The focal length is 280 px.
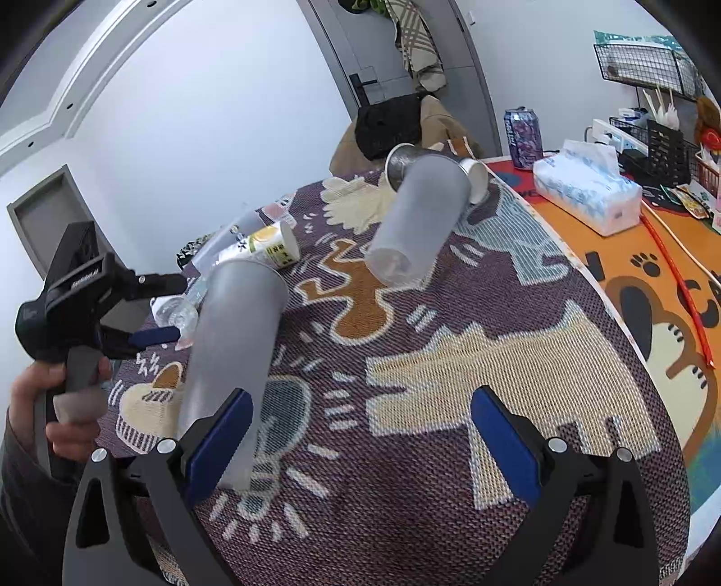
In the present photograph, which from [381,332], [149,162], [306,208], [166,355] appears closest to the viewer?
[381,332]

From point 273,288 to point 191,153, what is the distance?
2.024m

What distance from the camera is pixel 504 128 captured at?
1267 mm

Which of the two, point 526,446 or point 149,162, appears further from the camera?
point 149,162

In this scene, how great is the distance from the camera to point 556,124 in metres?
0.755

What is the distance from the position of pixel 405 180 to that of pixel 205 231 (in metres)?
2.163

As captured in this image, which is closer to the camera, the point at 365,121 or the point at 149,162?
the point at 365,121

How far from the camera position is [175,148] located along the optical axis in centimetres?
145.0

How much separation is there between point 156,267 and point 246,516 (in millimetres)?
2864

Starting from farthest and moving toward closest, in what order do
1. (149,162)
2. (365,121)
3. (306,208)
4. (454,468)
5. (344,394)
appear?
(149,162), (365,121), (306,208), (344,394), (454,468)

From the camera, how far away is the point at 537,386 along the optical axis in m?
0.143

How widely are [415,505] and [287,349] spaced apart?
18.0 cm

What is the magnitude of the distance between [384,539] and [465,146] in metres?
0.585

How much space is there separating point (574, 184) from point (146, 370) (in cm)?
64.0

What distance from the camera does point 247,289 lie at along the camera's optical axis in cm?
22.1

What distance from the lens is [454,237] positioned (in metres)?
0.294

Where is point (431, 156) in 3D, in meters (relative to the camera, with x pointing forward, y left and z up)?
(0.281, -0.084, 0.178)

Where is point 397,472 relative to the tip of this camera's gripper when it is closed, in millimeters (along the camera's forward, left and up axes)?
(12, -21, -59)

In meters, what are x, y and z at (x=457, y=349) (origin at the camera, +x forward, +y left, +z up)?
(0.190, -0.070, -0.029)

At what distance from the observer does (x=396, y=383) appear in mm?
189

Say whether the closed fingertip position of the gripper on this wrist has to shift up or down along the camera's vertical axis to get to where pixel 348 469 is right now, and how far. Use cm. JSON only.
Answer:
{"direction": "down", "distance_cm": 6.4}

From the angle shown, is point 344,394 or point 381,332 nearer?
point 344,394

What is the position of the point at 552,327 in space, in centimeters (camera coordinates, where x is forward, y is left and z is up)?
(16.7, -14.0, -1.4)

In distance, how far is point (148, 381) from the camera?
0.305 metres

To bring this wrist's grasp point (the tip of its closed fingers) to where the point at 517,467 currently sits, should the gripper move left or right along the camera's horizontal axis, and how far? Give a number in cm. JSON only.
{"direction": "right", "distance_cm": 5.0}

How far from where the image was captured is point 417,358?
196 mm

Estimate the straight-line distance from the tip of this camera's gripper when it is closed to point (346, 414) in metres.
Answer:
0.067
